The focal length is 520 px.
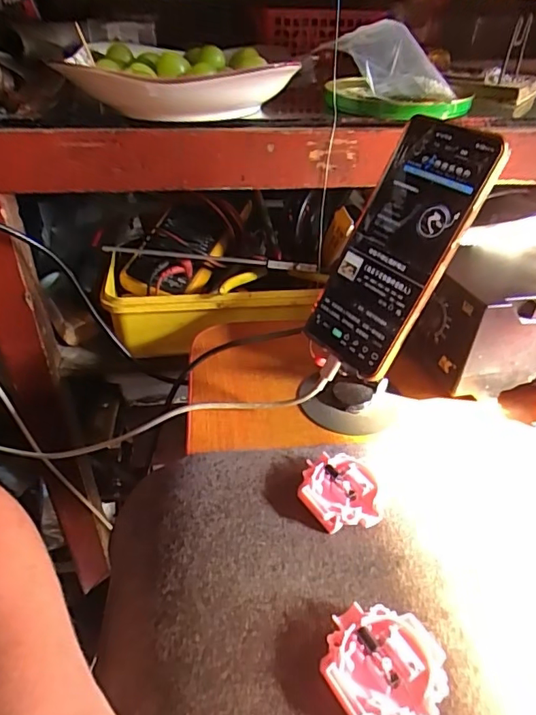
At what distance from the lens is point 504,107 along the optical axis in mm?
490

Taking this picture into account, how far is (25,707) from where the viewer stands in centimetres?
19.1

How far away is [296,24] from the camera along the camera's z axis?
66.6cm

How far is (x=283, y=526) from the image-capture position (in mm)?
309

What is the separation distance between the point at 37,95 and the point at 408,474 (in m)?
0.427

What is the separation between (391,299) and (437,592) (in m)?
0.176

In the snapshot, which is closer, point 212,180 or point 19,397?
point 212,180

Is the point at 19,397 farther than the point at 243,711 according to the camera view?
Yes

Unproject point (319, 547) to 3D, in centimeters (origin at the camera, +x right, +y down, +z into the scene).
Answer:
(3.0, 10.9, 29.8)

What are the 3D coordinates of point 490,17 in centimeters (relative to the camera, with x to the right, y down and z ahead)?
(31.6, -48.4, 73.8)

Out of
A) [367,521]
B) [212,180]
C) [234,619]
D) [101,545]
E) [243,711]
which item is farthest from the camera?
[101,545]

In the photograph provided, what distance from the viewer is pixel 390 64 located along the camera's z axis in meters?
0.496

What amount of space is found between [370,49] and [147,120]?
8.38 inches

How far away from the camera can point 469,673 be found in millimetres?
246

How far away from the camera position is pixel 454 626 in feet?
0.867

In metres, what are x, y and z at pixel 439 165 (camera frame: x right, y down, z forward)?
(0.109, -0.121, 0.328)

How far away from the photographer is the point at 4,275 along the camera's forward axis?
1.488 ft

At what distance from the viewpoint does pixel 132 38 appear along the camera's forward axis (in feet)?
1.668

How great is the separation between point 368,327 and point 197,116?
214 mm

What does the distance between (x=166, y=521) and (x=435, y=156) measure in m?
0.283

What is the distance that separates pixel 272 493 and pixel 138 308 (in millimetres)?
264

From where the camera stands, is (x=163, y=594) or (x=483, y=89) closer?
(x=163, y=594)

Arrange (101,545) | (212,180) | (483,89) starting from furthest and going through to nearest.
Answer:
1. (101,545)
2. (483,89)
3. (212,180)
